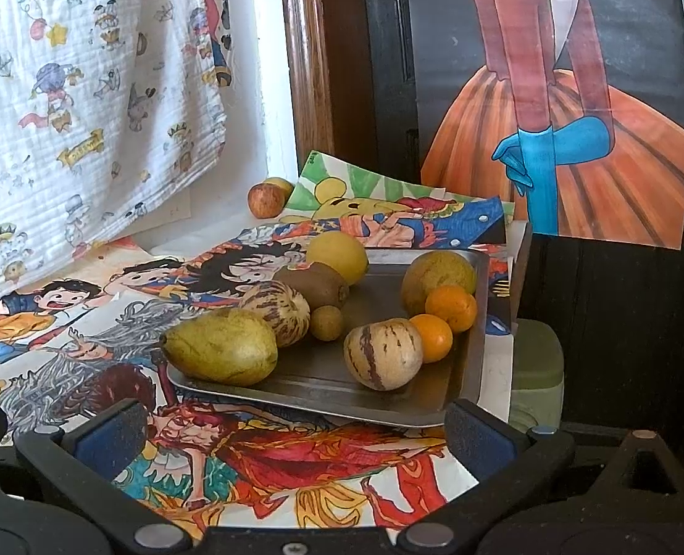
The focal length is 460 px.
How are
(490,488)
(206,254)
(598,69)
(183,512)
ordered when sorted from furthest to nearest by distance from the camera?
1. (598,69)
2. (206,254)
3. (183,512)
4. (490,488)

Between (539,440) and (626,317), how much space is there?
1.005m

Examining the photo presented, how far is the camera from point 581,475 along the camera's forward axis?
75mm

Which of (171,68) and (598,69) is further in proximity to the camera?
(598,69)

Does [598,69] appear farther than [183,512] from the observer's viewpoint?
Yes

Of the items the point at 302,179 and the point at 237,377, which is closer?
the point at 237,377

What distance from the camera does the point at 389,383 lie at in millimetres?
265

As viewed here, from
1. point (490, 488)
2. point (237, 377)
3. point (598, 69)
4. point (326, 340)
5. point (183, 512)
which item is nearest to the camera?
point (490, 488)

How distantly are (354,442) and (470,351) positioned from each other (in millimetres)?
104

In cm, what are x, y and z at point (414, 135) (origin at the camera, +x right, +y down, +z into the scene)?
(16.1, -30.7, 96.4)

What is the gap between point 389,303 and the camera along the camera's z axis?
41.0 centimetres

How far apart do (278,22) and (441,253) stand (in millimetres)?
639

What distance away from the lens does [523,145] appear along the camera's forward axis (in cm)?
87.1

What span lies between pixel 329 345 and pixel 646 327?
88.0cm

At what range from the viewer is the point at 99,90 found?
1.561 ft

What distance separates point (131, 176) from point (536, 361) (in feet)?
2.397

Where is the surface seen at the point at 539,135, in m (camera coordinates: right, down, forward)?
(0.407, -0.288, 0.848)

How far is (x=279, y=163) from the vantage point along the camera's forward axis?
87.0 centimetres

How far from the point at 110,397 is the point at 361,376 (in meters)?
0.161

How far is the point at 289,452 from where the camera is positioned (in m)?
0.228

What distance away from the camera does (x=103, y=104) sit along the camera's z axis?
19.13 inches

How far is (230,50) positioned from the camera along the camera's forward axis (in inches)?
29.02

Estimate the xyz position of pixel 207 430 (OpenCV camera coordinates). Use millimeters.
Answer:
(-77, 90, 250)
